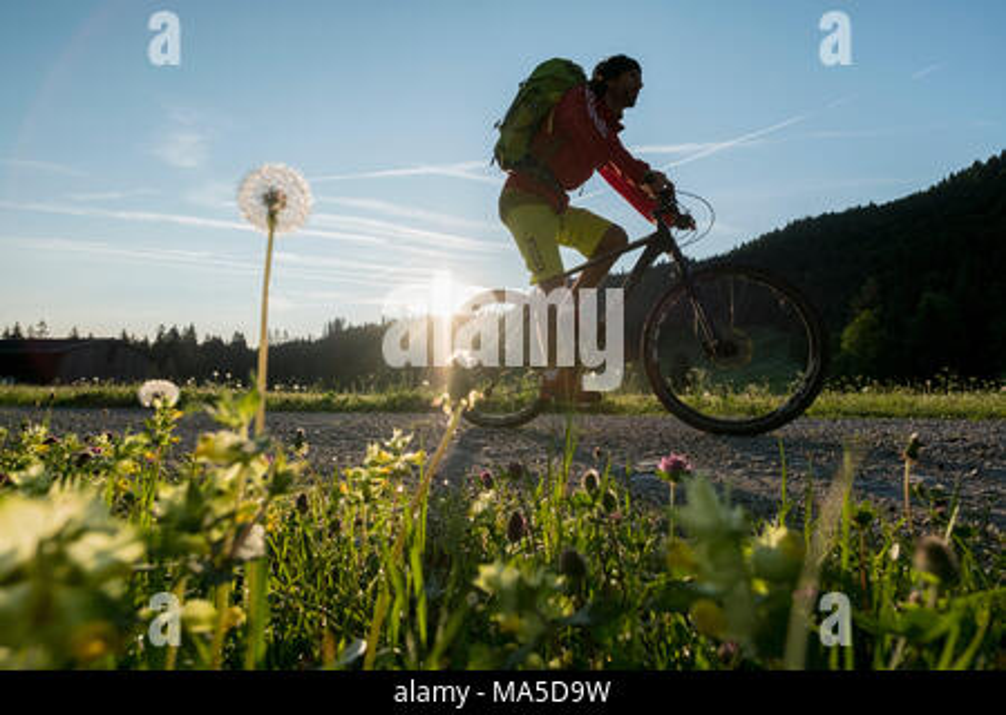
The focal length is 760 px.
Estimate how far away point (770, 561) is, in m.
0.89
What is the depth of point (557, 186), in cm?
315.7
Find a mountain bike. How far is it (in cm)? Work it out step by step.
Position in the image: (680, 340)
Edges: (457, 358), (823, 336)
Size in the image = √((823 − 457)² + (358 − 336)²) = 367 px
Actual size ≈ 154.1 cm
Distance from the camera = focal length × actual size ÷ size in the image = 760 × 154.1 ÷ 367 = 319.1 cm
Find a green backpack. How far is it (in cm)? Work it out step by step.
Position in the image: (533, 108)
Edges: (497, 161), (566, 61)
Size in the image = √((566 − 497)² + (161 − 61)²) = 121 px
Actual size ≈ 48.0 cm
Distance from the camera = focal length × actual size ÷ size in the image = 760 × 48.0 ÷ 121 = 301.5 cm
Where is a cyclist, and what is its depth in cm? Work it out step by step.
Position in the image: (571, 170)
Edges: (544, 394), (606, 59)
Size in the image = √((606 − 544)² + (394 − 59)²) = 341 px
Actual size ≈ 141.7 cm
Distance from the camera = focal length × actual size ÷ size in the image = 760 × 141.7 ÷ 341 = 315.8 cm
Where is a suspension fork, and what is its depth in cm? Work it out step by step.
Position in the image: (694, 300)
Edges: (665, 229), (716, 354)
Size in the image = √((716 − 665)² + (354 − 229)²) = 135 px
Actual size ≈ 55.0 cm
Distance from the camera = focal length × actual size ÷ size in the image = 760 × 55.0 ÷ 135 = 309.6 cm
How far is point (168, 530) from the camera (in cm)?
91.7
